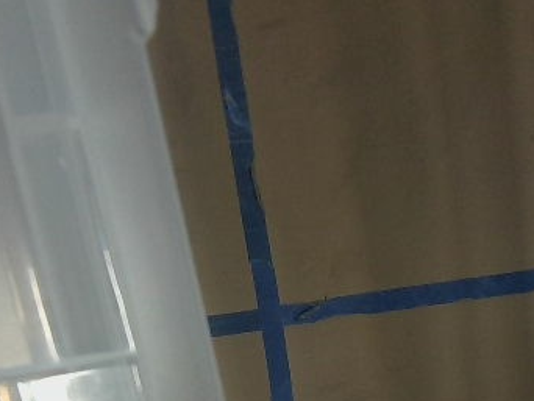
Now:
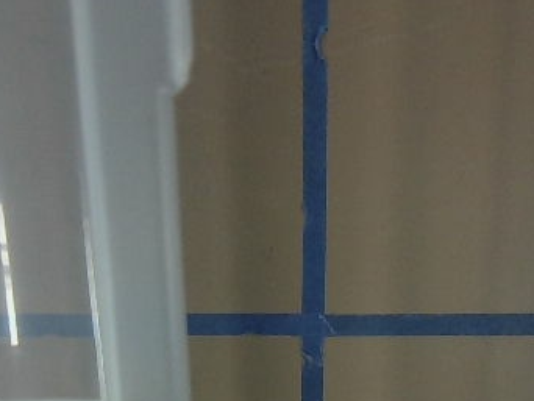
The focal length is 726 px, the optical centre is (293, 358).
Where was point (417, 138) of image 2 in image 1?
out of view
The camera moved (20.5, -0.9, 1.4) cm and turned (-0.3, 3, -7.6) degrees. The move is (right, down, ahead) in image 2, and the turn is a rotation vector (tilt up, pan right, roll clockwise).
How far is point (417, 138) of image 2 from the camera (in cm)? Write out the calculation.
Same point in image 1: out of view, so can't triangulate
Depth ≈ 29.7 cm
